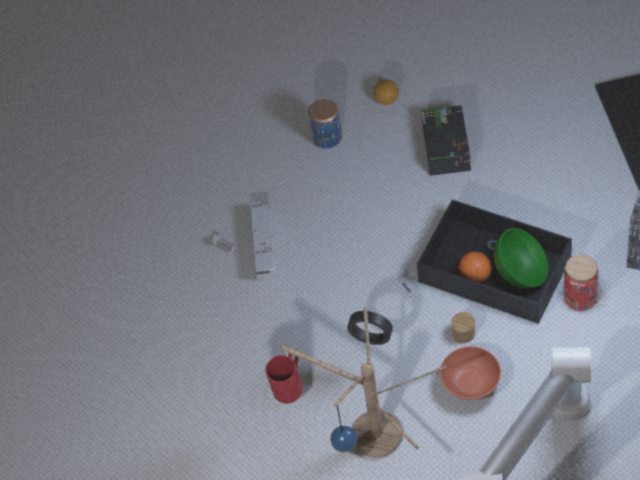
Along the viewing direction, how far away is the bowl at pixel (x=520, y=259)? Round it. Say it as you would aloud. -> Four hundred three centimetres
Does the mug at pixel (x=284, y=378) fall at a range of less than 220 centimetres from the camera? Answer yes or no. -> No
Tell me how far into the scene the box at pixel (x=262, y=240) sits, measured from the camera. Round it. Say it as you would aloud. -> Four hundred eleven centimetres
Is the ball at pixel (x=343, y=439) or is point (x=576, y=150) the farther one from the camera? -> Point (x=576, y=150)
